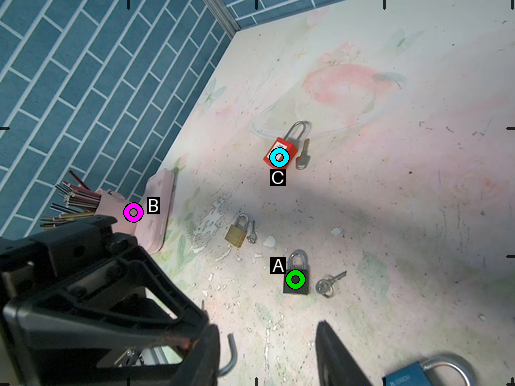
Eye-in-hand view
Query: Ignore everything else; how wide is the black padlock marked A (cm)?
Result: Approximately 3.3 centimeters.
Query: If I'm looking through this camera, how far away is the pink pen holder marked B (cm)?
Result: Approximately 55.3 centimeters.
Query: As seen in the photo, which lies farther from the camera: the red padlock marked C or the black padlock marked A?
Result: The red padlock.
